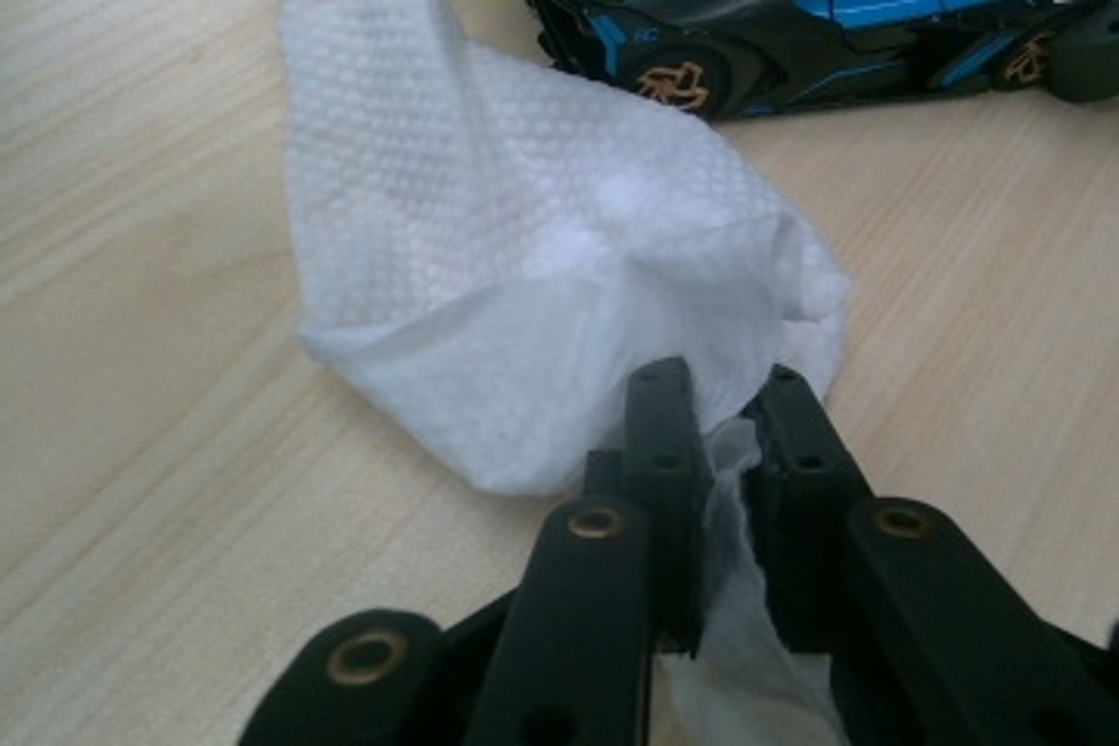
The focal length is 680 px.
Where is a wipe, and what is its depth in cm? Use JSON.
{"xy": [548, 240], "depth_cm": 9.9}
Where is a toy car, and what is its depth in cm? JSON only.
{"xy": [732, 57], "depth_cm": 12.9}
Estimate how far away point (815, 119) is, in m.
0.150
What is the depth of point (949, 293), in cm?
13.6
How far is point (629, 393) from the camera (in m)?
0.085
